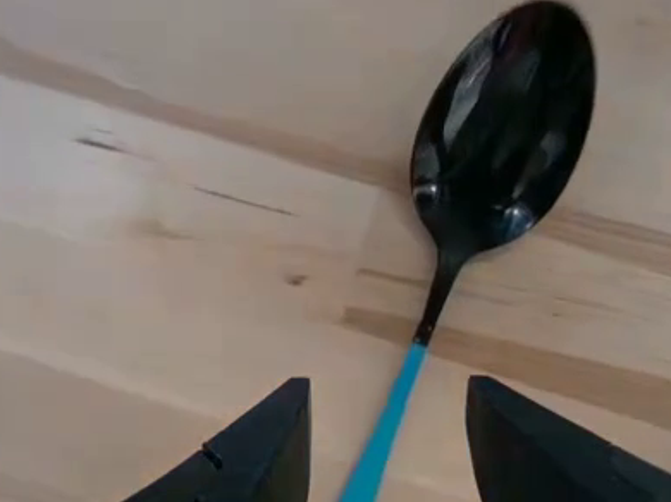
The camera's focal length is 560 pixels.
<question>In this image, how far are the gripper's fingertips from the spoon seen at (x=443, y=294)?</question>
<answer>~64 millimetres.</answer>
